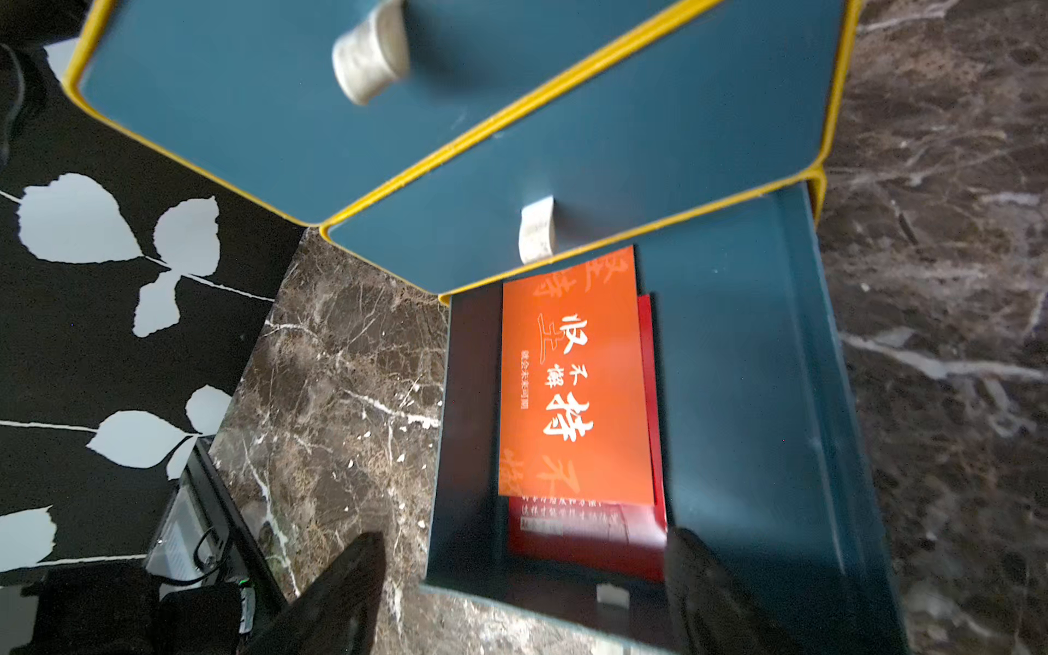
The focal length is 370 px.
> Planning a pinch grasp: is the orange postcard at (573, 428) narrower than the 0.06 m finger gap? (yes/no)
no
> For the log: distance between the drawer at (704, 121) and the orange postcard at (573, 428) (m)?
0.164
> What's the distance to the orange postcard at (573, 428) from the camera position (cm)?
22.7
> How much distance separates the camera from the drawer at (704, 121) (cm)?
11.2
